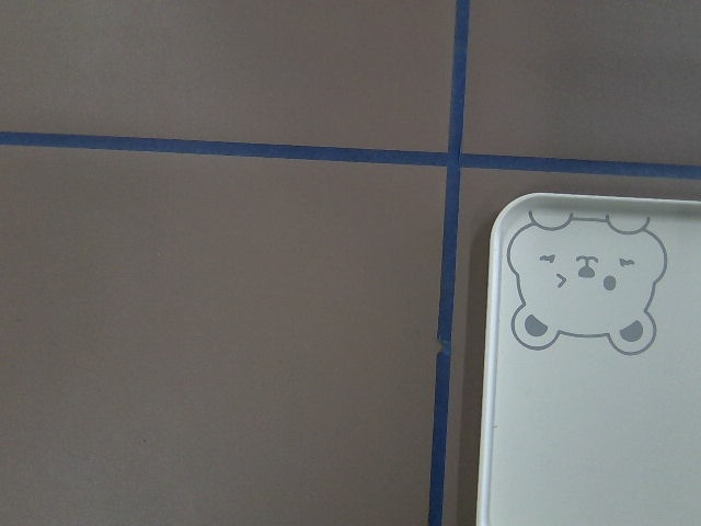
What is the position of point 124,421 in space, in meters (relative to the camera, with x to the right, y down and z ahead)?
(-0.167, 0.114, 0.375)

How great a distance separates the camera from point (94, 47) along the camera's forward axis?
38.2 centimetres

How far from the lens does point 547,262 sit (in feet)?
1.20

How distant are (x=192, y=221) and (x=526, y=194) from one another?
24.4 centimetres

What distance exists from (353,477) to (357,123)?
258mm

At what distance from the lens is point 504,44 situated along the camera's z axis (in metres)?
0.37

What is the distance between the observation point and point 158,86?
1.246ft

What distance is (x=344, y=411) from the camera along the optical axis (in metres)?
0.37

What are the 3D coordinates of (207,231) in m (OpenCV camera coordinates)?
(-0.106, -0.025, 0.376)

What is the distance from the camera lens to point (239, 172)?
0.38m

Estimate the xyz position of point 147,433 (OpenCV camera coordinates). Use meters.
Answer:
(-0.150, 0.123, 0.374)

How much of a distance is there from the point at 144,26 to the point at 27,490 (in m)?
0.36

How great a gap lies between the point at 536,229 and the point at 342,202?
14.1cm

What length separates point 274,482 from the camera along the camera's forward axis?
1.215ft

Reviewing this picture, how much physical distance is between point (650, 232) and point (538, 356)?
4.71 inches

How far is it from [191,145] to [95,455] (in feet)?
0.79

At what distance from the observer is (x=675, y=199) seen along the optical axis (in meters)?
0.36

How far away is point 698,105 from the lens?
367mm
